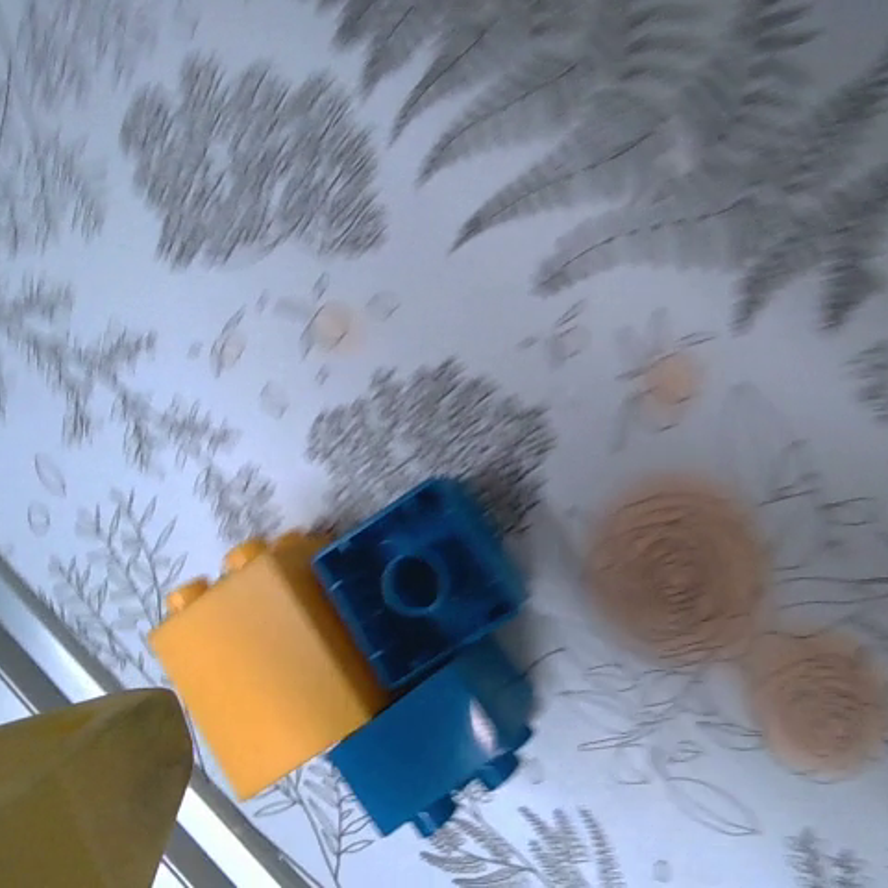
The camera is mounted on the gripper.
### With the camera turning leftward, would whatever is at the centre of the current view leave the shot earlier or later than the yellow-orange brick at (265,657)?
Earlier.

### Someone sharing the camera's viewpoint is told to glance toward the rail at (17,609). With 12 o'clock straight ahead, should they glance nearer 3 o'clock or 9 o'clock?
9 o'clock.

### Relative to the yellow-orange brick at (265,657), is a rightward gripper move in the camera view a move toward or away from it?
Away from.

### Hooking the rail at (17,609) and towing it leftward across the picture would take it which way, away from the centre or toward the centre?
Away from the centre.

